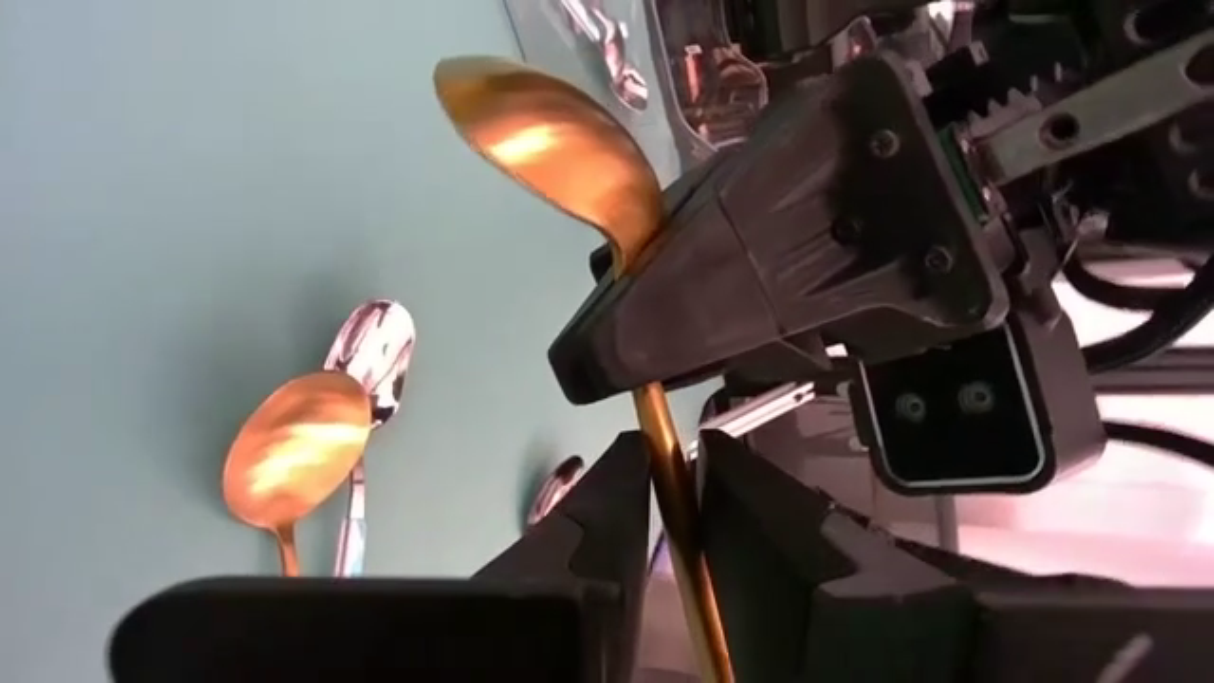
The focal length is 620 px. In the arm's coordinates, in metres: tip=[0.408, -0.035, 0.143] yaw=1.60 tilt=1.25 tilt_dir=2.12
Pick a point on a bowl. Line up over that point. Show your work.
Bowl: pixel (541, 133)
Where the gripper would land: (152, 450)
Gap right in the image ≈ -0.032 m (as if seen from straight overhead; perspective puts the point's pixel right of the landing spot)
Gap up in the image ≈ 0.048 m
Image right, in the arm's axes = (cos(yaw), sin(yaw)) = (cos(1.60), sin(1.60)) = (-0.029, 1.000)
Image up, in the arm's axes = (-sin(yaw), cos(yaw)) = (-1.000, -0.029)
Move = gap right × image right + gap up × image up = -0.032 × (-0.029, 1.000) + 0.048 × (-1.000, -0.029) = (-0.047, -0.033) m
New position = tip + move = (0.408, -0.035) + (-0.047, -0.033) = (0.361, -0.068) m
Length of the move = √((-0.047)² + (-0.033)²) = 0.057 m
Lined up already (within 0.02 m)? 0.057 ≥ 0.02, so no
